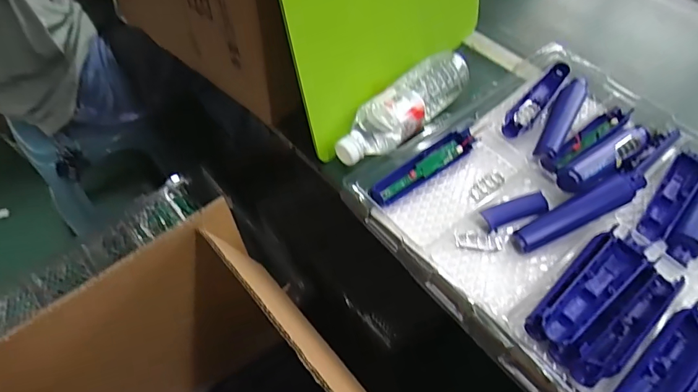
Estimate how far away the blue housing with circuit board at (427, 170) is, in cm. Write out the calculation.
Endpoints: (373, 200), (471, 135)
Actual span ≈ 14.8 cm
Span in the image = √((471 - 373)² + (200 - 135)²) = 118 px
Focal length ≈ 440 px
Distance = focal length × actual span / span in the image = 440 × 14.8 / 118 = 55.2 cm
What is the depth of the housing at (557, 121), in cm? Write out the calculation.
Endpoints: (580, 78), (540, 157)
Actual span ≈ 12.2 cm
Span in the image = √((580 - 540)² + (157 - 78)²) = 89 px
Distance = focal length × actual span / span in the image = 440 × 12.2 / 89 = 60.3 cm
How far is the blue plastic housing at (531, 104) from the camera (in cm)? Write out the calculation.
Endpoints: (569, 67), (503, 135)
Actual span ≈ 13.5 cm
Span in the image = √((569 - 503)² + (135 - 67)²) = 95 px
Distance = focal length × actual span / span in the image = 440 × 13.5 / 95 = 62.5 cm
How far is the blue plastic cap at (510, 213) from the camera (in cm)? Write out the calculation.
Endpoints: (485, 221), (546, 199)
Actual span ≈ 7.7 cm
Span in the image = √((546 - 485)² + (221 - 199)²) = 65 px
Distance = focal length × actual span / span in the image = 440 × 7.7 / 65 = 52.1 cm
